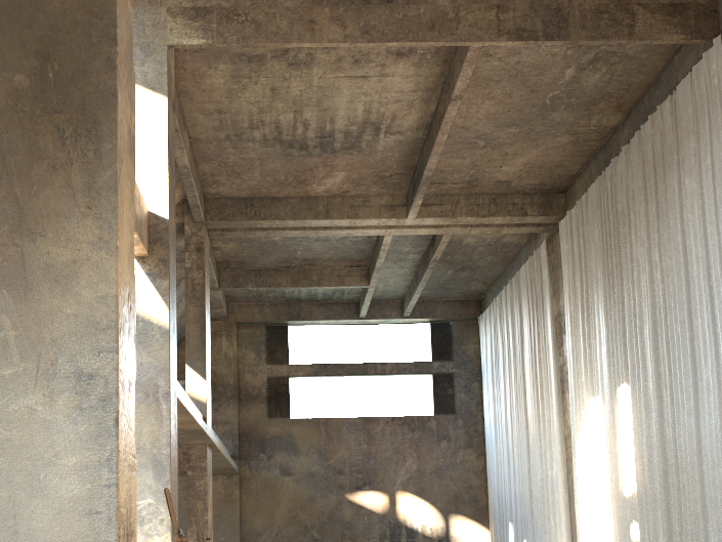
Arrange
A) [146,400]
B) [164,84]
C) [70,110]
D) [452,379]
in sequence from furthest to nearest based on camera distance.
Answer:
[452,379] → [164,84] → [146,400] → [70,110]

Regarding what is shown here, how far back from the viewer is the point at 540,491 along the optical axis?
22028 millimetres

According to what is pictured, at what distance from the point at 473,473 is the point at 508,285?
676 centimetres

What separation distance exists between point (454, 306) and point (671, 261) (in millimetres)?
15030

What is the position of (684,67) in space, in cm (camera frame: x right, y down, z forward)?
(509, -313, 1529)

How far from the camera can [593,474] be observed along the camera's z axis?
18.0m

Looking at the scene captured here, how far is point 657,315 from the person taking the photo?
15.5 m

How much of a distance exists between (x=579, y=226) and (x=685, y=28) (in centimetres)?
608

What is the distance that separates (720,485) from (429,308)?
56.5 feet

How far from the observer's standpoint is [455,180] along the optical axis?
2026 cm

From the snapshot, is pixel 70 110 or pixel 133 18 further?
pixel 133 18

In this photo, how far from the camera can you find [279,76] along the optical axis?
15.6 m

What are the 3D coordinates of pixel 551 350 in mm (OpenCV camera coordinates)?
(4471, 1884, 21378)

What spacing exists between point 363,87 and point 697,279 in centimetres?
635

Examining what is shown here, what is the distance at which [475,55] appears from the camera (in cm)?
1424

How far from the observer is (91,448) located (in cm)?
509

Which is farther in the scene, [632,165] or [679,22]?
[632,165]

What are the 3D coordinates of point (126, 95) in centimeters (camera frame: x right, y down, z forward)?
(-152, -111, 603)

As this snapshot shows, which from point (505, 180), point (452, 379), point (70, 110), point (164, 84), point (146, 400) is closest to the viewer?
point (70, 110)

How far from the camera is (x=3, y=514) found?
4.94m

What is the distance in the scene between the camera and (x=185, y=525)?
27122mm

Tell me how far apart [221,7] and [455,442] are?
18.5m

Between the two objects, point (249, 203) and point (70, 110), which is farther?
point (249, 203)
